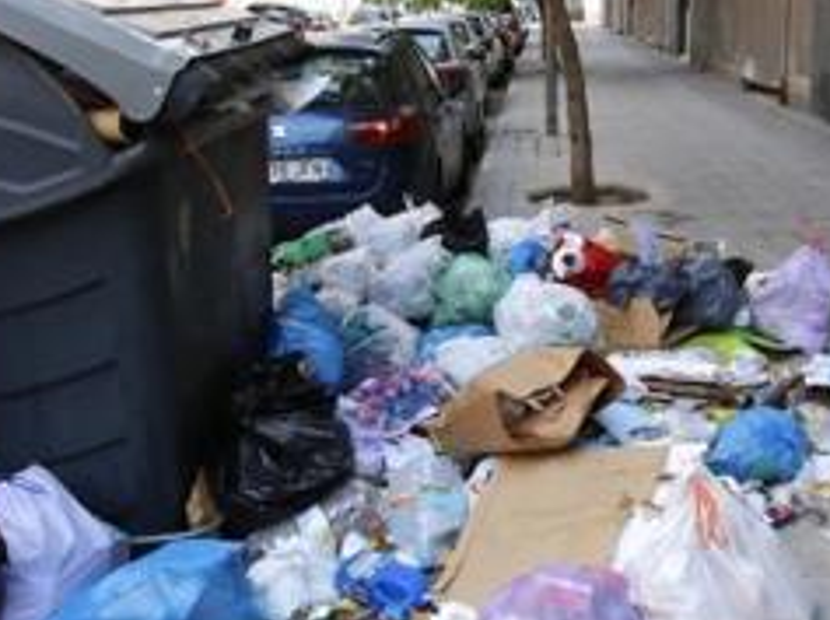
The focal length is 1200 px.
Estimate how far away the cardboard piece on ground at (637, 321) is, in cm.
525.8
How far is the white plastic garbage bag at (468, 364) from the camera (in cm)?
479.7
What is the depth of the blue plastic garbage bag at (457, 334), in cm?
515.6
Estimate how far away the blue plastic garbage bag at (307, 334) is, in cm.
451.2
